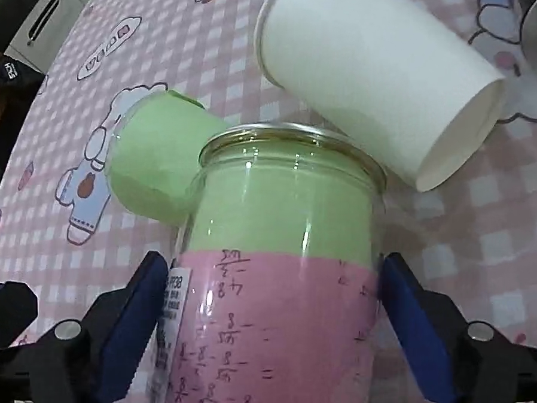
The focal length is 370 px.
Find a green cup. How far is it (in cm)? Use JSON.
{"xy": [152, 166], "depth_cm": 14.4}
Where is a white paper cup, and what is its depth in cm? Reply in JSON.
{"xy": [378, 66], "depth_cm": 11.5}
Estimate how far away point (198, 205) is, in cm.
11.0
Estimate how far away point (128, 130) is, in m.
0.152
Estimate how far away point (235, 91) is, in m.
0.226
